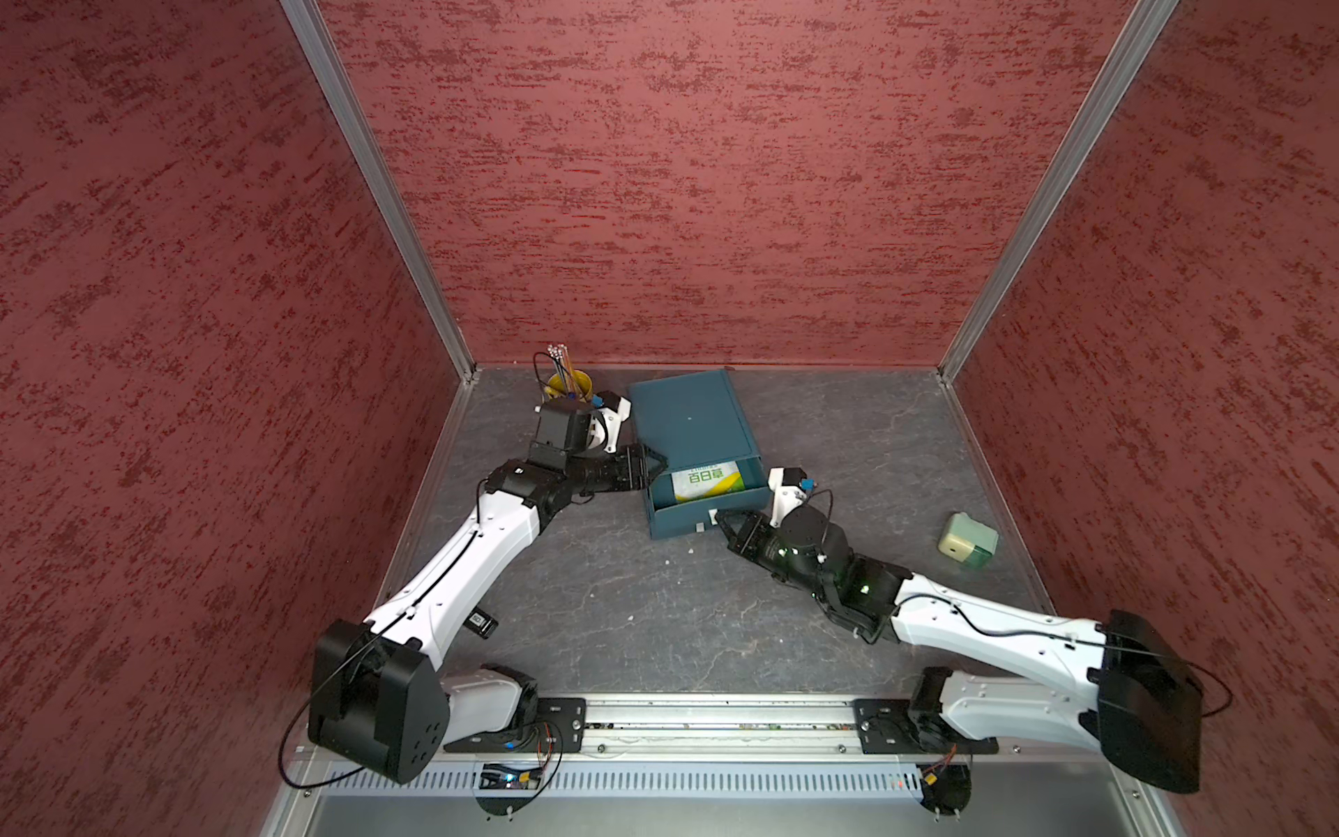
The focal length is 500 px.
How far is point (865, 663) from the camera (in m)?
0.819
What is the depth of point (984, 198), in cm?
94.5
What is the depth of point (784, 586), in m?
0.896
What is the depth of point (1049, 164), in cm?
89.0
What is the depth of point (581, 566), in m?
0.918
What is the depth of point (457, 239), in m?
1.013
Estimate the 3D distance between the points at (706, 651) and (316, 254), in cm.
86.9
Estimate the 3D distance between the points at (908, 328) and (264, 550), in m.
1.259
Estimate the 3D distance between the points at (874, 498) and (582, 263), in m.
0.764
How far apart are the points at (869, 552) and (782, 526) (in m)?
0.426
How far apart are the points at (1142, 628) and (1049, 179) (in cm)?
79.0
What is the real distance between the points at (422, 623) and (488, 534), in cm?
10.2
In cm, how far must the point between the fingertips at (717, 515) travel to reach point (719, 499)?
3.2
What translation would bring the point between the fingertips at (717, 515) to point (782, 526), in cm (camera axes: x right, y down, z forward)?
6.6, -2.3, -17.5
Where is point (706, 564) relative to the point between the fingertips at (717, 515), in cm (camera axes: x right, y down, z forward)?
-1.1, 11.8, 14.6
